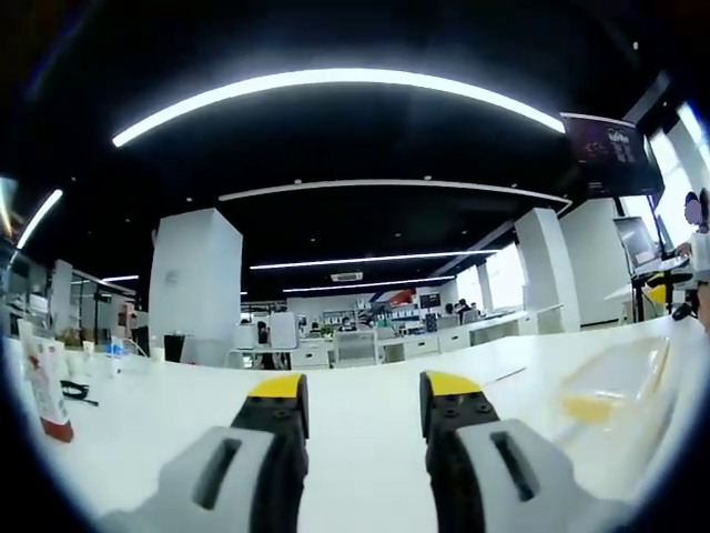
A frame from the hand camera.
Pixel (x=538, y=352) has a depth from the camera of fifty-eight centimetres.
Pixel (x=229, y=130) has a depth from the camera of one hundred seventy-seven centimetres.
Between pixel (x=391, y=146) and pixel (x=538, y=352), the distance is two hundred forty-four centimetres.
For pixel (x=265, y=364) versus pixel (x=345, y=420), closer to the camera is pixel (x=345, y=420).
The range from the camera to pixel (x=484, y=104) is one hundred seventy-six centimetres.
